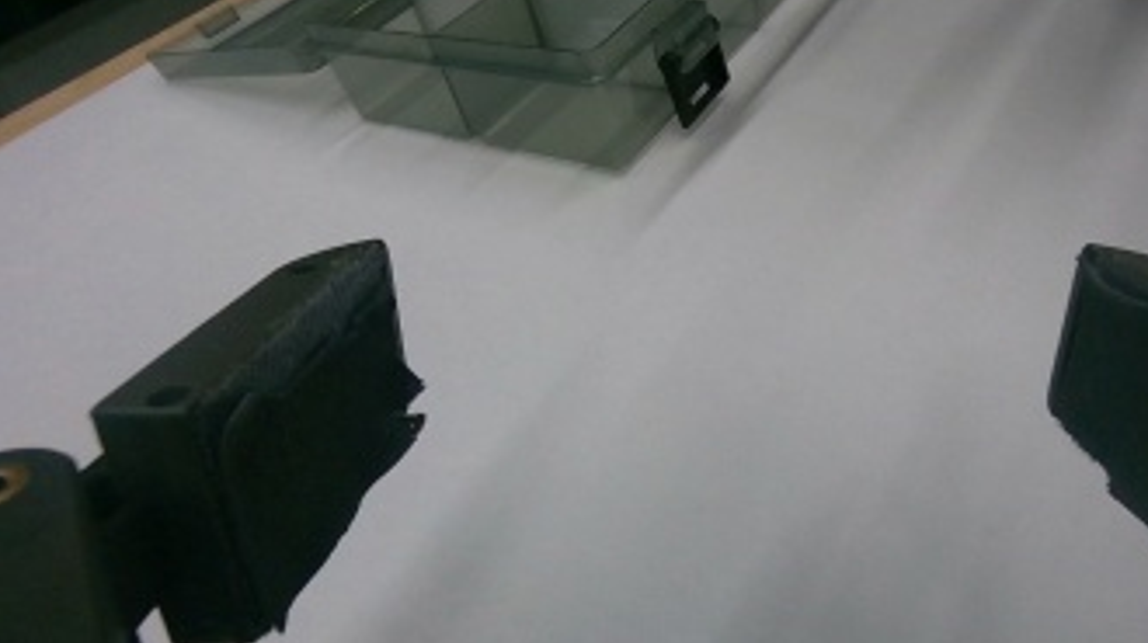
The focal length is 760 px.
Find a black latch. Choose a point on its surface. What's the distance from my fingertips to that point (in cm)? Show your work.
Where the fingertips would meet: pixel (745, 322), depth ≈ 11.2 cm
Black latch: pixel (687, 39), depth ≈ 22.9 cm
Ahead = object depth - fingertip depth = 22.9 - 11.2 = 11.7 cm
Right of the fingertips ≈ -0.7 cm
Down from the fingertips ≈ -8.4 cm
Distance = √(ahead² + right² + down²) = √(11.7² + (-0.7)² + (-8.4)²) = 14.4 cm
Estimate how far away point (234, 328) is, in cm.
7.6
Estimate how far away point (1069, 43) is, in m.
0.246
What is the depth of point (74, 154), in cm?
32.0
